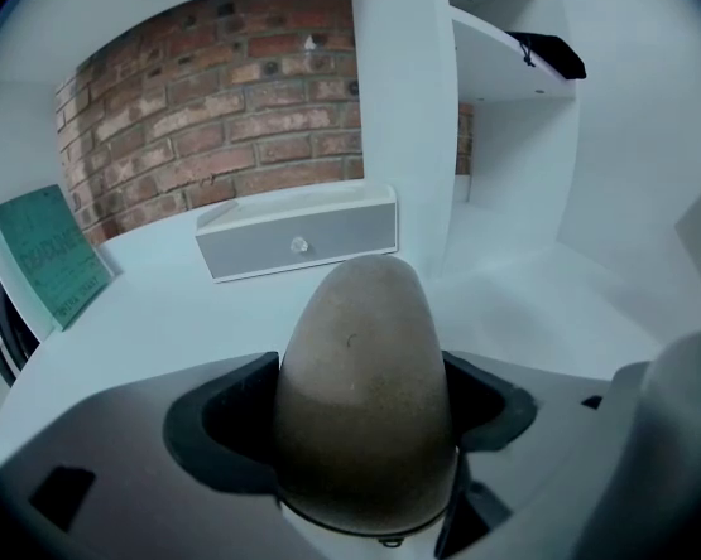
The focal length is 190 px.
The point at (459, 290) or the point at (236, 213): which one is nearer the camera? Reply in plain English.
Comparing the point at (459, 290) and the point at (236, 213), the smaller distance from the camera belongs to the point at (459, 290).
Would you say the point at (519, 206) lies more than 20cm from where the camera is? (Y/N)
Y
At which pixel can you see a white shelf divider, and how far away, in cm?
(392, 106), 16.6cm
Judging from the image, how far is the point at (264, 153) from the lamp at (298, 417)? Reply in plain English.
I don't see the lamp anywhere in the frame.
